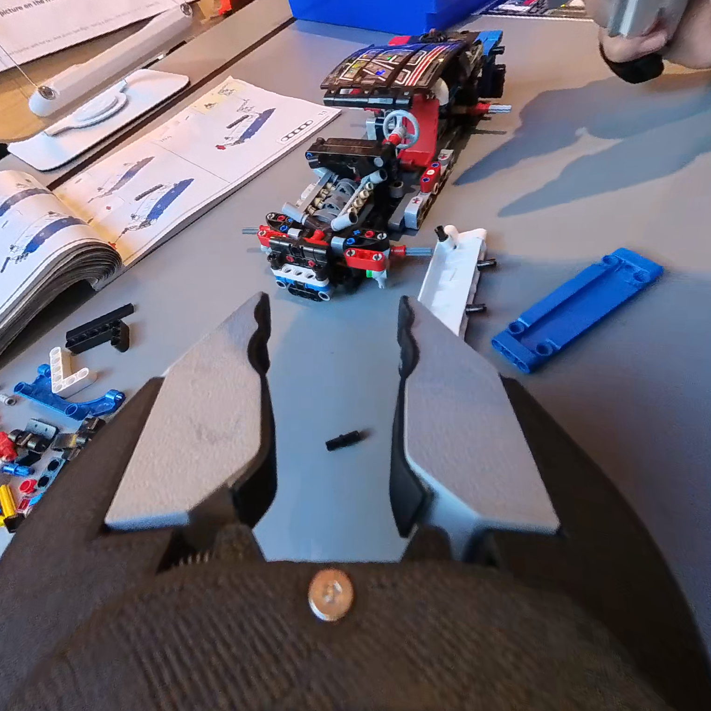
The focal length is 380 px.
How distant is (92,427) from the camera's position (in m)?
0.199

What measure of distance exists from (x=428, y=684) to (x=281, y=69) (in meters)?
0.555

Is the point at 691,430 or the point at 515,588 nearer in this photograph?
the point at 515,588

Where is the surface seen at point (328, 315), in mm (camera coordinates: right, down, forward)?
(-17, -24, 221)

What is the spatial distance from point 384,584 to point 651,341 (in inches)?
7.35

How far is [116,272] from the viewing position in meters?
0.274

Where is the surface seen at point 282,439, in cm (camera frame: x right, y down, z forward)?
(-3.7, 4.1, 18.6)

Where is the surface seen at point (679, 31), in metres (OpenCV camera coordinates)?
(0.201, -0.203, 0.233)

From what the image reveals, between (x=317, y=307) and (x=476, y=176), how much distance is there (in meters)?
0.150

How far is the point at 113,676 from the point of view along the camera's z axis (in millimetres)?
44

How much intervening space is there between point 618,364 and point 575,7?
418mm

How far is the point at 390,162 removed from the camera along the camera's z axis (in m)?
0.218

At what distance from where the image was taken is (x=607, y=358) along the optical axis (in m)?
0.180

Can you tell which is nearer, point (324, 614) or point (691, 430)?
point (324, 614)

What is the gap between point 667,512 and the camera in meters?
0.147

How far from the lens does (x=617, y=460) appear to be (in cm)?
15.8

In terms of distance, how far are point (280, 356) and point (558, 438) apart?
0.157m

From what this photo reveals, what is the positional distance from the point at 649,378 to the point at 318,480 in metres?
0.152

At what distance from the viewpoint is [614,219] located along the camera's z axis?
221 mm

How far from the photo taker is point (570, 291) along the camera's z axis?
19.2cm

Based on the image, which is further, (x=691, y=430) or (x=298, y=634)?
(x=691, y=430)
